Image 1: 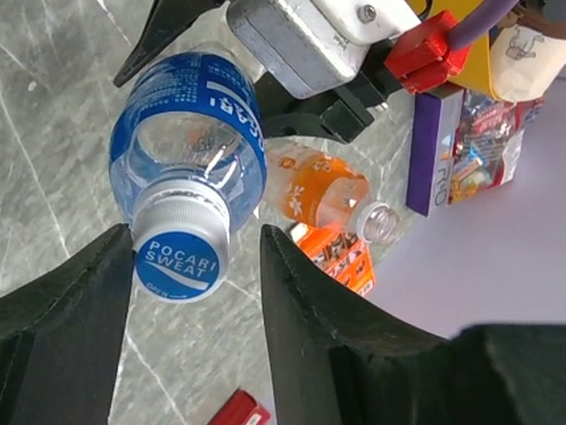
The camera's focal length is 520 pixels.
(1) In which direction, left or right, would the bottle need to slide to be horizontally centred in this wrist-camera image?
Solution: right
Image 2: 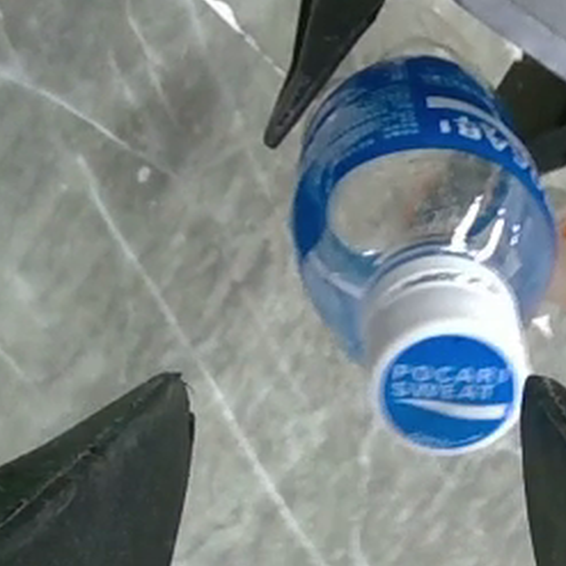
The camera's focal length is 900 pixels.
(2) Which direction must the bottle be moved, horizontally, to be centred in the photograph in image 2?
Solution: left
